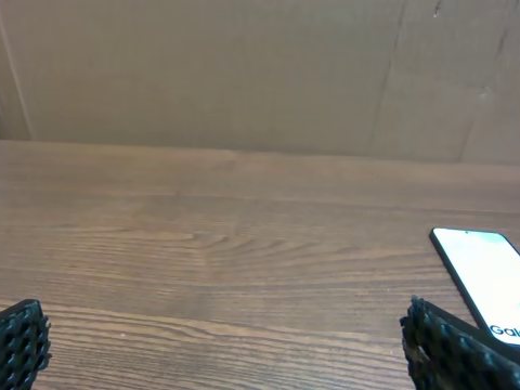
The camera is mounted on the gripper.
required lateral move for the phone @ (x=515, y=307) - right
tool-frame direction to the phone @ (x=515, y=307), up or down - down
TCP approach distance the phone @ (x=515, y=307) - 6.2 in
